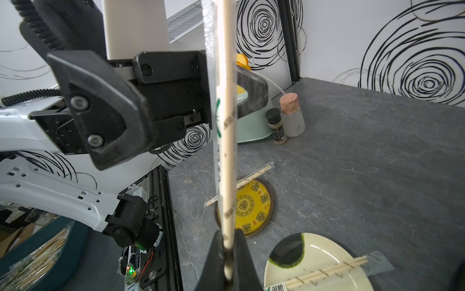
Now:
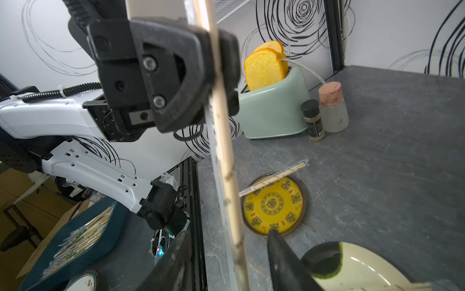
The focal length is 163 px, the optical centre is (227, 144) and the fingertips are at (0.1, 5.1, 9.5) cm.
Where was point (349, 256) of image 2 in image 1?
[309, 244]
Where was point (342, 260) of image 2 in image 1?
[304, 248]
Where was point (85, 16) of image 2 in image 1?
[47, 33]
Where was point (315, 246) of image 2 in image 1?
[282, 240]
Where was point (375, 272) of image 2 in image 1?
[328, 254]
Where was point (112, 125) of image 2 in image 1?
[69, 137]
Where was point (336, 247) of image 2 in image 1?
[299, 238]
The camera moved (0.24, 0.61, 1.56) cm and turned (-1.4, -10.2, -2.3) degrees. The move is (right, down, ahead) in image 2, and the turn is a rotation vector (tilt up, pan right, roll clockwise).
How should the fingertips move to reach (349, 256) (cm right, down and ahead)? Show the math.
Same point in image 1: (309, 244)
Lens distortion: small
Without the rotation = (309, 244) rotated by (1.4, 10.2, 2.3) degrees = (343, 254)
Disparity in x = 343 - 349 = -6 px, too small to triangulate
Estimated depth ≈ 24.9 cm
Right of the camera ≈ 18.7 cm
Down from the camera ≈ 16.0 cm
From the fingertips = (right, down, depth) - fingertips = (18.7, 16.0, 24.9) - (0.1, 5.1, 9.5) = (18.6, 10.9, 15.4) cm
If I closed now, would that point be between the fingertips? no
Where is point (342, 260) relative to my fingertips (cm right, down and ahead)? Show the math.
Same point in image 1: (304, 248)
Lens distortion: small
Without the rotation = (304, 248) rotated by (1.4, 10.2, 2.3) degrees = (337, 257)
Disparity in x = 337 - 342 = -5 px, too small to triangulate
Estimated depth ≈ 25.2 cm
Right of the camera ≈ 17.8 cm
Down from the camera ≈ 16.7 cm
From the fingertips = (right, down, depth) - fingertips = (17.8, 16.7, 25.2) - (0.1, 5.1, 9.5) = (17.7, 11.6, 15.7) cm
If I closed now, would that point be between the fingertips? no
